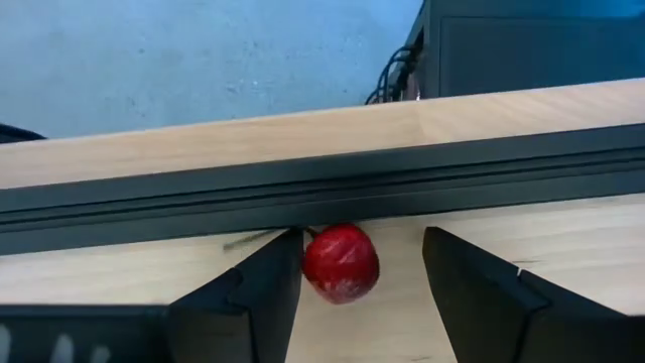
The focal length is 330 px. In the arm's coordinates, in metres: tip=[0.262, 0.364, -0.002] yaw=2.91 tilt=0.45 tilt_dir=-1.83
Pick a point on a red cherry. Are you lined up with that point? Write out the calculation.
Red cherry: at (342, 263)
Going straight down, the gripper lands at: (355, 241)
Gap right in the picture: about -0.005 m
Gap up in the picture: about -0.005 m
Picture right, in the arm's axes = (cos(yaw), sin(yaw)) = (cos(2.91), sin(2.91)) = (-0.973, 0.230)
Picture up, in the arm's axes = (-sin(yaw), cos(yaw)) = (-0.230, -0.973)
Move = gap right * picture right + gap up * picture up = -0.005 * (-0.973, 0.230) + (-0.005) * (-0.230, -0.973) = (0.006, 0.004) m
Goal = tip + move = (0.262, 0.364) + (0.006, 0.004) = (0.268, 0.368) m
Distance to move = sqrt(0.006^2 + 0.004^2) = 0.007 m
Lined up (within 0.02 m)? 0.007 < 0.02, so yes
